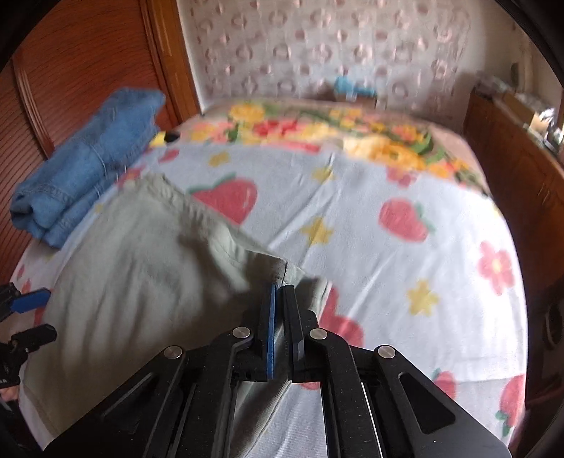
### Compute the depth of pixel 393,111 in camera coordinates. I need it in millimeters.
1462mm

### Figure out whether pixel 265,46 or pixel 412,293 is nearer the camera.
pixel 412,293

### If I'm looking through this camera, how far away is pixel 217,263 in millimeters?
145mm

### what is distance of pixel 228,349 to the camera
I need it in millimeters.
66mm

